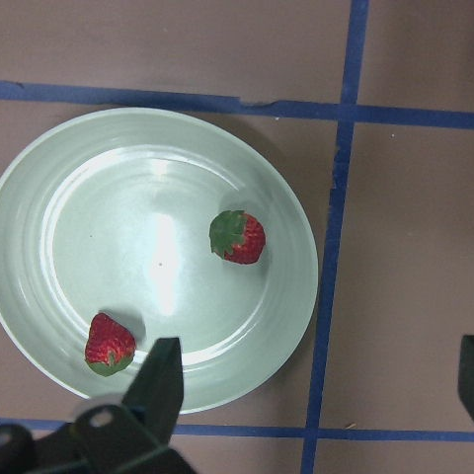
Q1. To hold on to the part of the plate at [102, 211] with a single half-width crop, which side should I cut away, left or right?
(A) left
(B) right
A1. B

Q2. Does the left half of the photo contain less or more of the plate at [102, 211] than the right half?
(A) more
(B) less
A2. A

